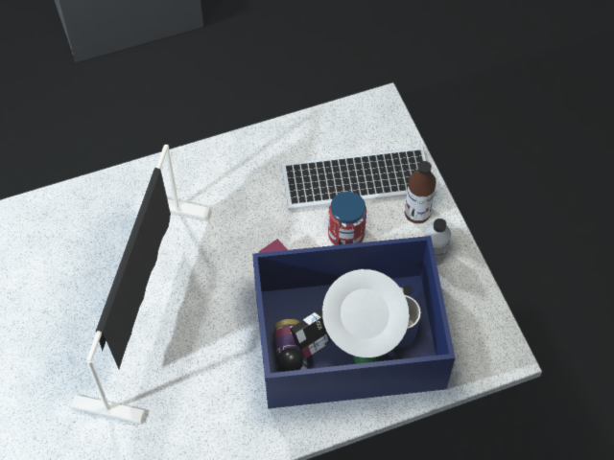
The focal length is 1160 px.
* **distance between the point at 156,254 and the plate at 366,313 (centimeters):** 50
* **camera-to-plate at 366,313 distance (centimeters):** 255
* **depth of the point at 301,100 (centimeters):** 395
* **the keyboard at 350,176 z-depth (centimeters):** 285
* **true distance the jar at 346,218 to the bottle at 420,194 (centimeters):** 18
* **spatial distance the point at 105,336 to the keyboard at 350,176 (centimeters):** 79
